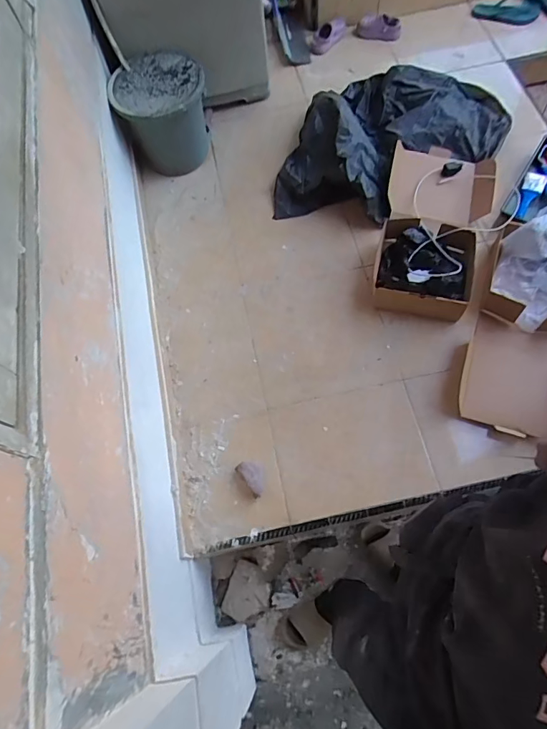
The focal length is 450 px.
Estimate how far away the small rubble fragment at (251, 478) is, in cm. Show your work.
Opposite edges: (238, 463), (262, 495)
Actual size ≈ 10.3 cm
Apparent size = √((262 - 238)² + (495 - 463)²) = 40 px
Depth = focal length × actual size / apparent size = 450 × 10.3 / 40 = 115.9 cm
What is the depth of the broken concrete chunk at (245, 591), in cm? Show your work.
Opposite edges: (242, 558), (242, 623)
Actual size ≈ 18.9 cm
Apparent size = 623 - 558 = 65 px
Depth = focal length × actual size / apparent size = 450 × 18.9 / 65 = 130.8 cm
